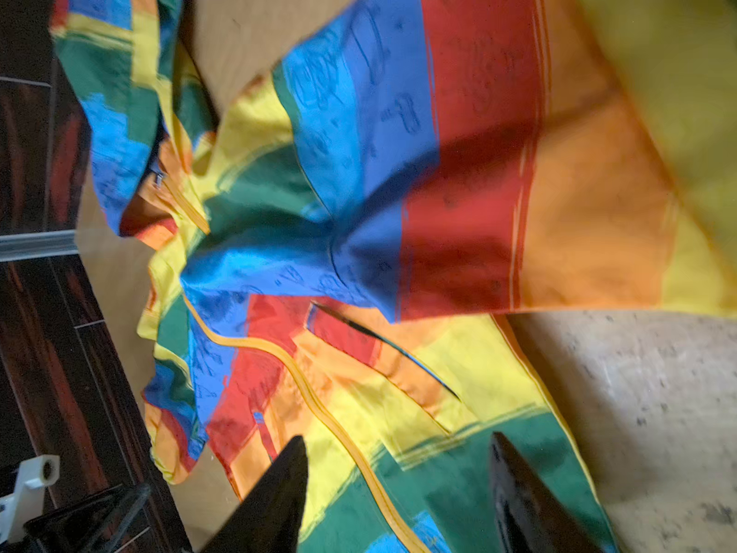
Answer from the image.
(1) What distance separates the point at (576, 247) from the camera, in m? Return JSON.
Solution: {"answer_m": 0.134}
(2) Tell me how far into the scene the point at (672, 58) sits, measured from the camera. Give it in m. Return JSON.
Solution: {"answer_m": 0.108}
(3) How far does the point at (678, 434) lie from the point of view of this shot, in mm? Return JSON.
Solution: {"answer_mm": 132}
